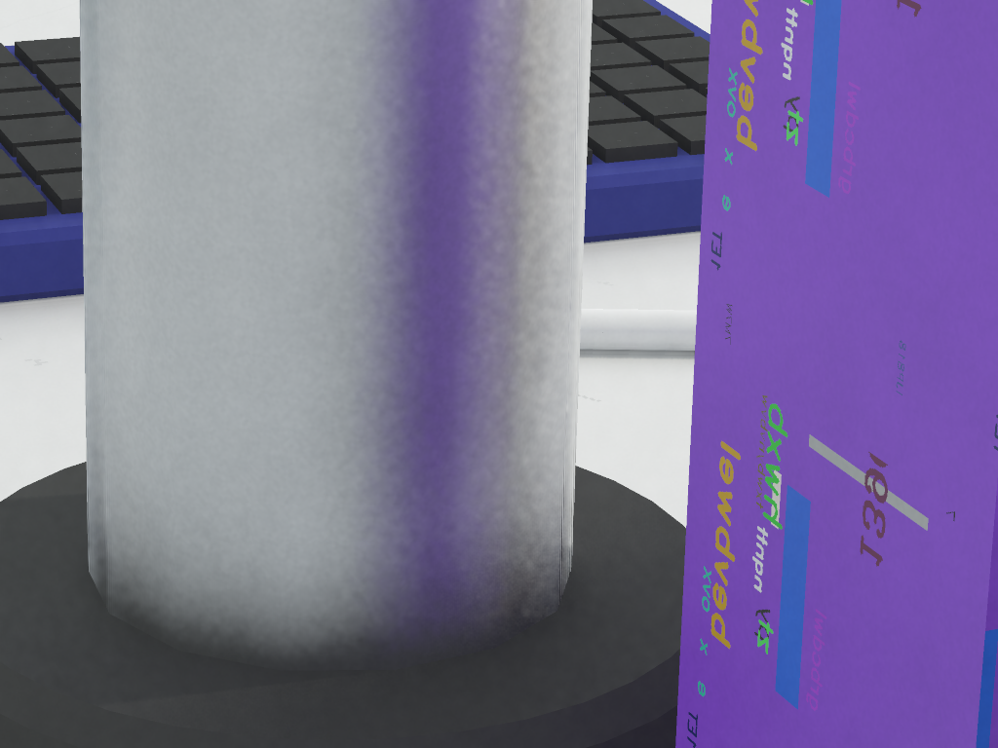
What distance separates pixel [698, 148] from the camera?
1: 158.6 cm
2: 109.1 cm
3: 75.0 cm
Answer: 3: 75.0 cm
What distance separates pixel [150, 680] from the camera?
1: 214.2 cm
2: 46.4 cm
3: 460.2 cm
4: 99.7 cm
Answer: 2: 46.4 cm
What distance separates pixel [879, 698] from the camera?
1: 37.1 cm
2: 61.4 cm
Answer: 1: 37.1 cm
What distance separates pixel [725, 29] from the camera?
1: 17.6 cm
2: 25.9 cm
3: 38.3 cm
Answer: 3: 38.3 cm
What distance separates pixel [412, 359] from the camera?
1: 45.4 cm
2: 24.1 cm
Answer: 1: 45.4 cm
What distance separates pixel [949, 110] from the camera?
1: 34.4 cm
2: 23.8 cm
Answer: 1: 34.4 cm
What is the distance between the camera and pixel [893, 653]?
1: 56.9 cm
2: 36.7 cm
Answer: 2: 36.7 cm
